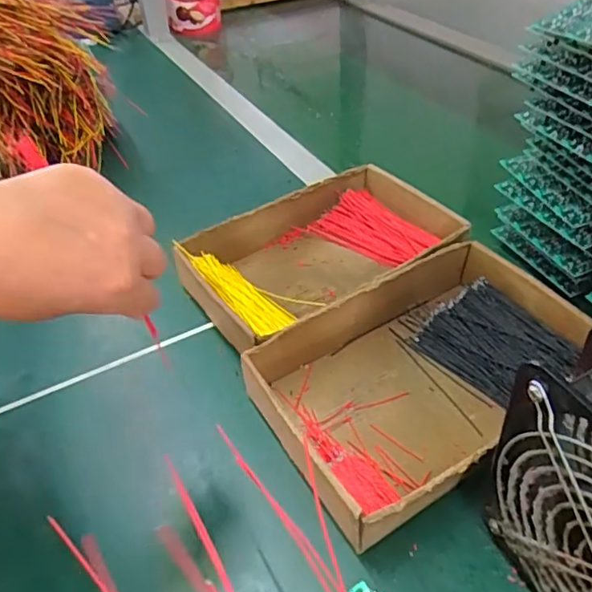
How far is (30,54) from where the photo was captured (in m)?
0.651

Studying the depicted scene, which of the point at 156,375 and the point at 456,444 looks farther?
the point at 156,375

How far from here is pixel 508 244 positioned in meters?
0.568

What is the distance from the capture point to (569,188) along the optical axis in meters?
0.490

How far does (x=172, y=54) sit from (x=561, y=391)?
98.2cm

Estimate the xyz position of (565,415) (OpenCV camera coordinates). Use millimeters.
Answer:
(117, 51, 251)

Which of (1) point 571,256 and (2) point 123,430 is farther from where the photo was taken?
(1) point 571,256

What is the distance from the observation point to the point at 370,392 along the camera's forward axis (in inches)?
17.17

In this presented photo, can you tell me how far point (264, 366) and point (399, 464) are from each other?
4.56 inches

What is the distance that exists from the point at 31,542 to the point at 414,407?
266 millimetres

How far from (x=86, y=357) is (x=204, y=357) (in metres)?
0.104

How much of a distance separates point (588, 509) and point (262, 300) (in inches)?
11.93

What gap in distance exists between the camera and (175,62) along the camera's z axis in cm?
100.2

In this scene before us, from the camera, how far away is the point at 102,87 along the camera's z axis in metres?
0.720

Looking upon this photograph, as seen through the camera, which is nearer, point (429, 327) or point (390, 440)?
point (390, 440)

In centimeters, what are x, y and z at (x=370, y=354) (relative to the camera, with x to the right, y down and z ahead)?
(5.9, 4.5, 46.1)

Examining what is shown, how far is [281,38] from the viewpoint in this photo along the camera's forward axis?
1.092m

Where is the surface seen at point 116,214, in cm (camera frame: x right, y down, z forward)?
(-8.9, -4.1, 28.8)

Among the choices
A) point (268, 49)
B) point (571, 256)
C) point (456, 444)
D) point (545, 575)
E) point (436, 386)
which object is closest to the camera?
point (545, 575)

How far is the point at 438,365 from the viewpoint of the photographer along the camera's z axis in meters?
0.449

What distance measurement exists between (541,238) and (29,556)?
1.517 feet

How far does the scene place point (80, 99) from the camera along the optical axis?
701 mm

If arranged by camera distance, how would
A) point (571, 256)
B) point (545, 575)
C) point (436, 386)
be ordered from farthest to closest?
point (571, 256)
point (436, 386)
point (545, 575)
